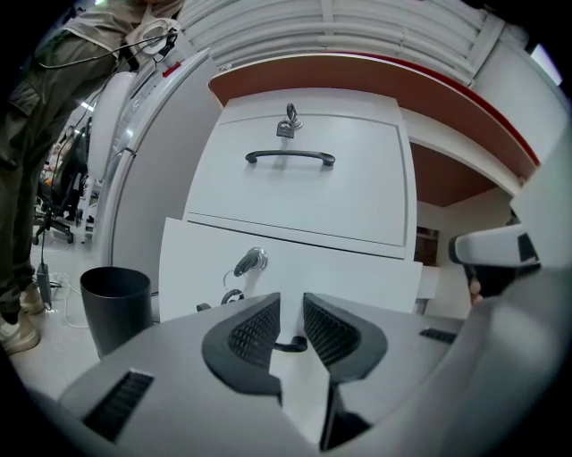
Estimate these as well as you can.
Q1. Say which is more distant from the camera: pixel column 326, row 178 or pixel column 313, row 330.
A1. Of the two, pixel column 326, row 178 and pixel column 313, row 330, the farther is pixel column 326, row 178.

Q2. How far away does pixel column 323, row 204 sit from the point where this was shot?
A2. The range from the camera to pixel column 323, row 204 is 14.9 centimetres.

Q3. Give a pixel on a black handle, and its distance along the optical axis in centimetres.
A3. column 290, row 153, 14.7 centimetres

